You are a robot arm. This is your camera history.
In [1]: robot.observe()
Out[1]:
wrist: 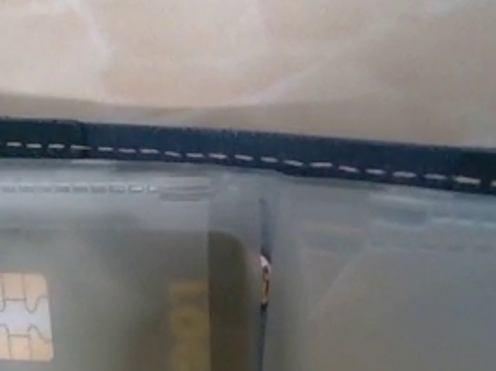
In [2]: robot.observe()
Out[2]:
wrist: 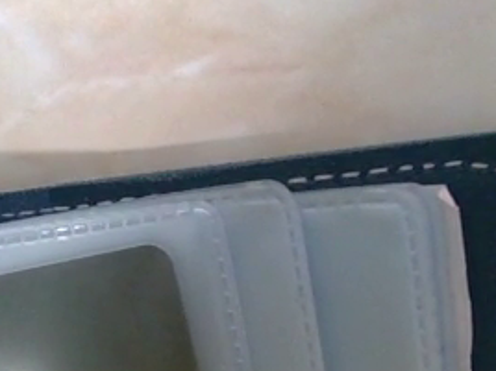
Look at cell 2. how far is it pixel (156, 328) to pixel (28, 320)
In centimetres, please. ~1.7 centimeters
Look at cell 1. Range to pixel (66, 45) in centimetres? Around 8.9 centimeters.
